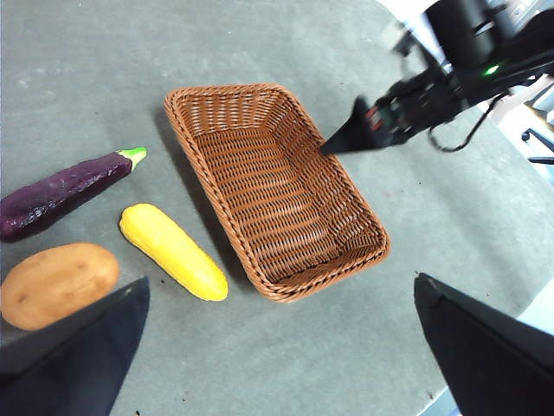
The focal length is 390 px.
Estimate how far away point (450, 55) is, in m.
0.389
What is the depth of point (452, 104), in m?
0.409
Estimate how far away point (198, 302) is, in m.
0.412
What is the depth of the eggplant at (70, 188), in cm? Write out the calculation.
Actual span ≈ 4.0 cm
Edge pixels: (62, 169), (77, 206)
Apparent span = √((77 - 62)² + (206 - 169)²) = 40 px
Distance from the camera = focal length × actual span / apparent span = 390 × 4.0 / 40 = 39.0 cm
